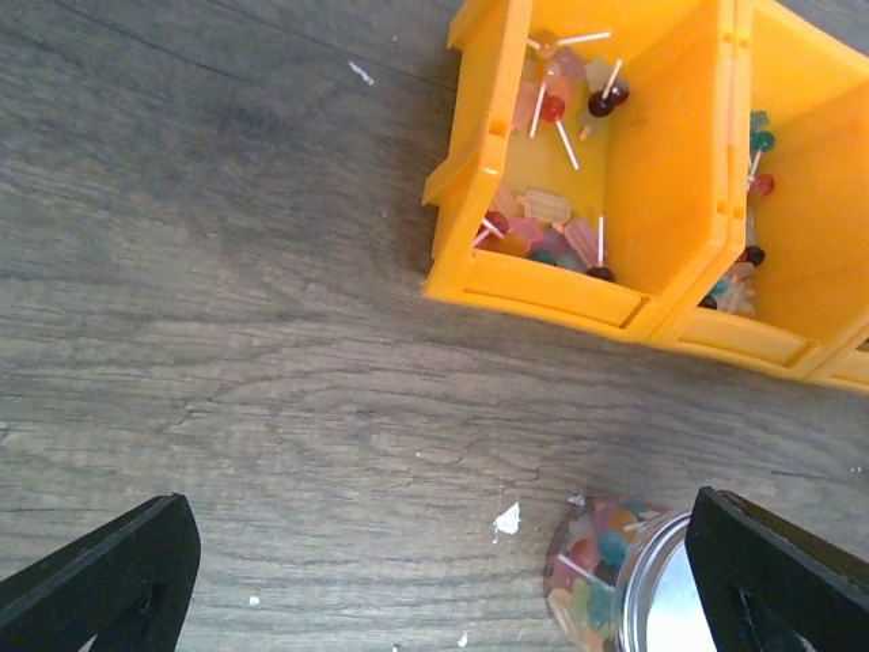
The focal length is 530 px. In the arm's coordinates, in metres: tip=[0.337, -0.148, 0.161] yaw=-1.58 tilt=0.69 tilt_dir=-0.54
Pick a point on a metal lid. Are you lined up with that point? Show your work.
Metal lid: pixel (659, 610)
Where the gripper would land if lowered straight down: (311, 456)
Error right in the picture: about 0.128 m
Error up in the picture: about -0.061 m
Picture right, in the arm's axes = (cos(yaw), sin(yaw)) = (cos(-1.58), sin(-1.58)) = (-0.009, -1.000)
Picture up, in the arm's axes = (-sin(yaw), cos(yaw)) = (1.000, -0.009)
Move = error right * picture right + error up * picture up = 0.128 * (-0.009, -1.000) + (-0.061) * (1.000, -0.009) = (-0.062, -0.127) m
Goal = tip + move = (0.337, -0.148) + (-0.062, -0.127) = (0.275, -0.275) m
Distance to move = sqrt((-0.062)^2 + (-0.127)^2) = 0.141 m
Lined up (within 0.02 m)? 0.141 >= 0.02, so no
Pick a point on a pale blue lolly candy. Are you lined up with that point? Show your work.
Pale blue lolly candy: pixel (611, 542)
Where the gripper would land if lowered straight down: (311, 456)
Error right in the picture: about 0.134 m
Error up in the picture: about -0.043 m
Picture right, in the arm's axes = (cos(yaw), sin(yaw)) = (cos(-1.58), sin(-1.58)) = (-0.009, -1.000)
Picture up, in the arm's axes = (-sin(yaw), cos(yaw)) = (1.000, -0.009)
Move = error right * picture right + error up * picture up = 0.134 * (-0.009, -1.000) + (-0.043) * (1.000, -0.009) = (-0.044, -0.134) m
Goal = tip + move = (0.337, -0.148) + (-0.044, -0.134) = (0.293, -0.282) m
Distance to move = sqrt((-0.044)^2 + (-0.134)^2) = 0.141 m
Lined up (within 0.02 m)? 0.141 >= 0.02, so no
